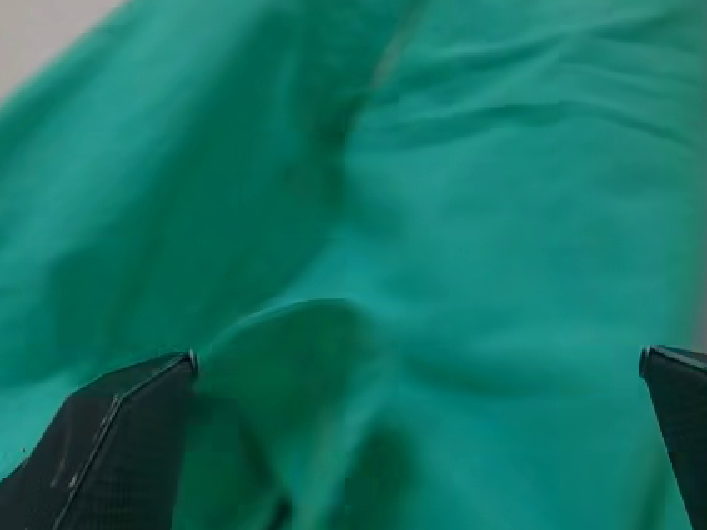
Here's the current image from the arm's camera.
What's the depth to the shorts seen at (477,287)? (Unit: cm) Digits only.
16.0
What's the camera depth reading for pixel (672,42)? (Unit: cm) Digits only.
20.0
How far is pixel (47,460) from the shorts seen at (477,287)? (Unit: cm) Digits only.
11.4
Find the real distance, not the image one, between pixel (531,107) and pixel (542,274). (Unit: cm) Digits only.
6.3
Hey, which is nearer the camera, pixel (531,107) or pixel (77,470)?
pixel (77,470)
